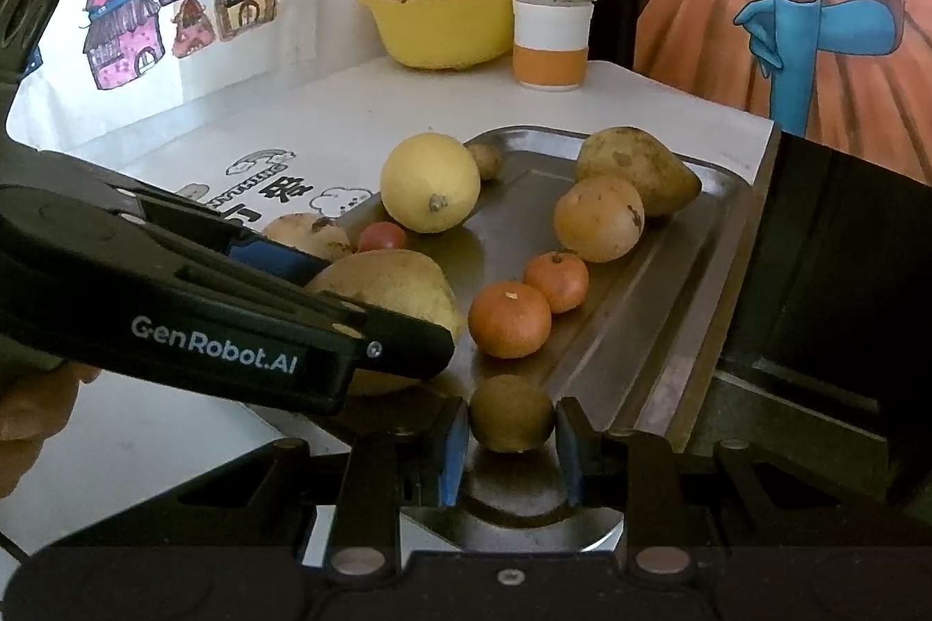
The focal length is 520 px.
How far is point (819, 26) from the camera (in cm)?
60.4
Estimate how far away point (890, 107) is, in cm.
60.3
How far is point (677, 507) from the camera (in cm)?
6.8
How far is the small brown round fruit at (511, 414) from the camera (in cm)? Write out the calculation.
Physical size ≈ 2.3 cm
Edge pixels: (509, 374), (513, 453)
Apparent size = √((513 - 509)² + (453 - 374)²) = 79 px
Distance = focal length × physical size / apparent size = 520 × 2.3 / 79 = 15.1 cm
